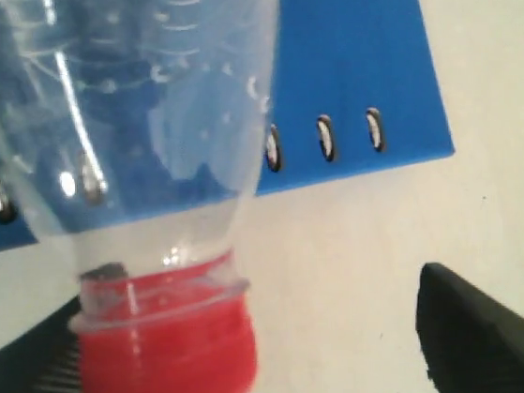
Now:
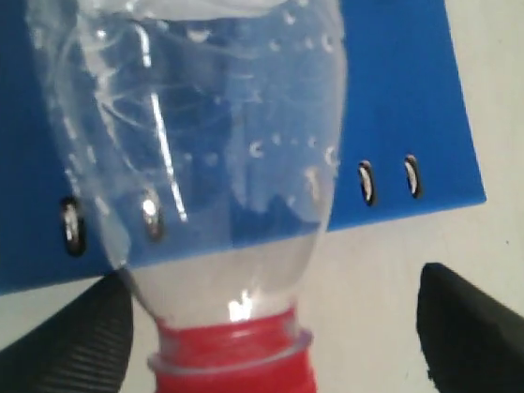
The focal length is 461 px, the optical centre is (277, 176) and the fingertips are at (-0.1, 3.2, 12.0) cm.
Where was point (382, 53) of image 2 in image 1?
[338, 2]
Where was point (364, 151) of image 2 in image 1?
[321, 105]
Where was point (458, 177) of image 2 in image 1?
[425, 129]
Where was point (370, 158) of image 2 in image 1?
[329, 112]
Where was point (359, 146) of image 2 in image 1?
[315, 101]
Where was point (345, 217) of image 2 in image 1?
[303, 174]
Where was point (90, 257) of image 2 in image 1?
[19, 224]
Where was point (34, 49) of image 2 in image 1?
out of view
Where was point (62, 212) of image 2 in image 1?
out of view
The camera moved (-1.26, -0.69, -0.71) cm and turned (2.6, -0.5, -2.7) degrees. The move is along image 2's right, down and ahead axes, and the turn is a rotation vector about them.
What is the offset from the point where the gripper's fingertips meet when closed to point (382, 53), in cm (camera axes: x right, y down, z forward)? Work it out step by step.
Same point in image 1: (338, 2)
Lens distortion: small
Corrected for the turn = (338, 2) rotated by (-2.6, 0.5, 2.7) degrees = (349, 28)
Parallax in x = 349 - 382 = -33 px
Pixels from centre = 349 - 277 = 72 px
Depth = (focal length * move right - pixels from centre * move ahead) / parallax = (461 * (-1.26) - 72 * (-0.71)) / (-33) = (-580.86 - (-51.12)) / (-33) = -529.74 / (-33) = 16.1 cm
Right of the camera = (x - centre x) * depth / focal length = (382 - 277) * 16.1 / 461 = 3.7 cm
Down from the camera = (y - centre y) * depth / focal length = (53 - 176) * 16.1 / 461 = -4.3 cm
Offset = (right, down, depth) - fingertips = (3.7, -4.3, 16.1) - (-0.1, 3.2, 12.0) = (3.8, -7.5, 4.1) cm
Between the fingers? no
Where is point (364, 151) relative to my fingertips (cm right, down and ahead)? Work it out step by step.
Same point in image 1: (321, 105)
Lens distortion: small
Corrected for the turn = (321, 105) rotated by (-2.6, 0.5, 2.7) degrees = (328, 128)
Parallax in x = 328 - 364 = -36 px
Pixels from centre = 328 - 277 = 51 px
Depth = (focal length * move right - pixels from centre * move ahead) / parallax = (461 * (-1.26) - 51 * (-0.71)) / (-36) = (-580.86 - (-36.21)) / (-36) = -544.65 / (-36) = 15.1 cm
Right of the camera = (x - centre x) * depth / focal length = (364 - 277) * 15.1 / 461 = 2.8 cm
Down from the camera = (y - centre y) * depth / focal length = (151 - 176) * 15.1 / 461 = -0.8 cm
Offset = (right, down, depth) - fingertips = (2.8, -0.8, 15.1) - (-0.1, 3.2, 12.0) = (2.9, -4.0, 3.1) cm
Between the fingers? no
